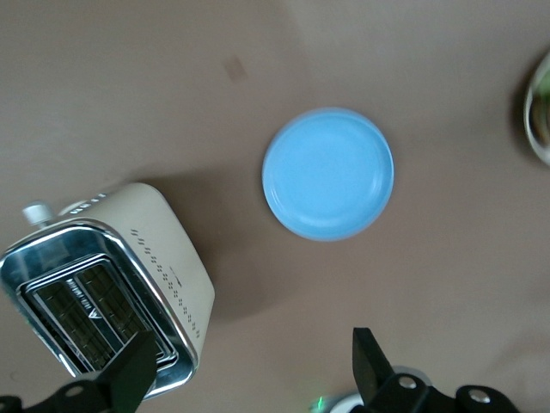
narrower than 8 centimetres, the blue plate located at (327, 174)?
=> no
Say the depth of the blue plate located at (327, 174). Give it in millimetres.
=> 517 millimetres
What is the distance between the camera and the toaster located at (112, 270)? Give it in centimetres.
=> 36.2 centimetres
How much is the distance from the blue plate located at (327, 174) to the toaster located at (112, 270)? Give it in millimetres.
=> 325 millimetres
